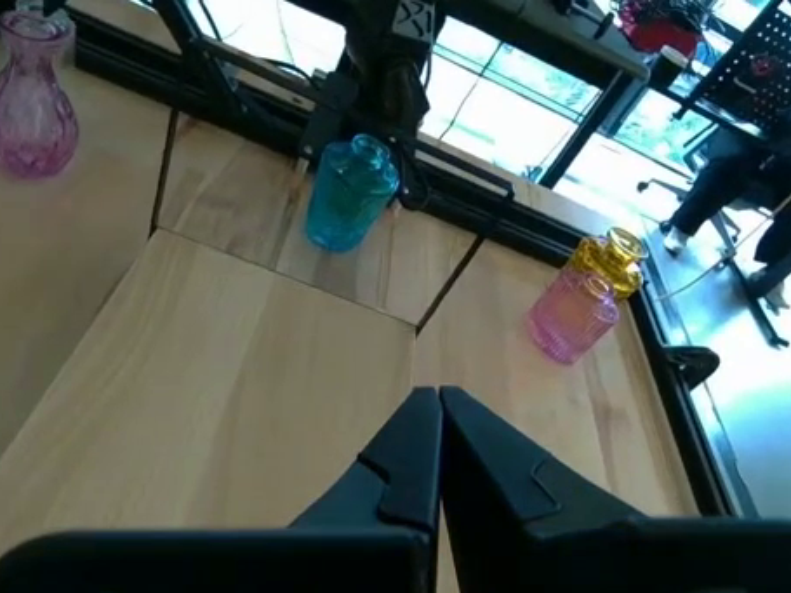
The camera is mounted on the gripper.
I'm trying to aim at the pink vase located at (32, 127) — tell me the sideways and up/down shift. Report lengths in millimetres.
Move 259 millimetres to the left and 40 millimetres up.
hmm, the teal blue vase located at (355, 176)... left of my hand or right?
Looks like left.
How far does the camera sit from the teal blue vase located at (355, 176), in millimetres?
The teal blue vase located at (355, 176) sits about 472 millimetres away.
remaining TCP advance to the pink vase located at (32, 127), in millimetres?
The pink vase located at (32, 127): 318 millimetres.
